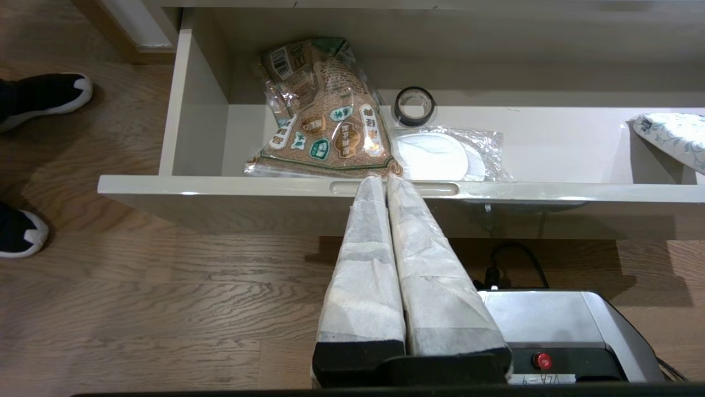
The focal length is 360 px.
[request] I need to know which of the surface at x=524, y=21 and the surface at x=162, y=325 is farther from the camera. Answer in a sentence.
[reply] Between the surface at x=162, y=325 and the surface at x=524, y=21, the one that lies farther from the camera is the surface at x=162, y=325.
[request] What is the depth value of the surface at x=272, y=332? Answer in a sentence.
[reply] The surface at x=272, y=332 is at a depth of 34.6 inches.
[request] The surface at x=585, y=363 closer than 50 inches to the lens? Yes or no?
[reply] Yes
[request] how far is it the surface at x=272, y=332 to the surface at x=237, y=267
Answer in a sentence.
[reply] The straight-line distance between the surface at x=272, y=332 and the surface at x=237, y=267 is 7.3 inches.
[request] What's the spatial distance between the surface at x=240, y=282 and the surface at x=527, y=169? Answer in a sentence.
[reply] The distance of the surface at x=240, y=282 from the surface at x=527, y=169 is about 27.7 inches.
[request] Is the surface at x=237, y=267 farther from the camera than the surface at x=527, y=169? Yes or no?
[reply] Yes
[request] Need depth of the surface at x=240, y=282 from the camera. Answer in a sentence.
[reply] As far as I can tell, the surface at x=240, y=282 is 35.7 inches from the camera.
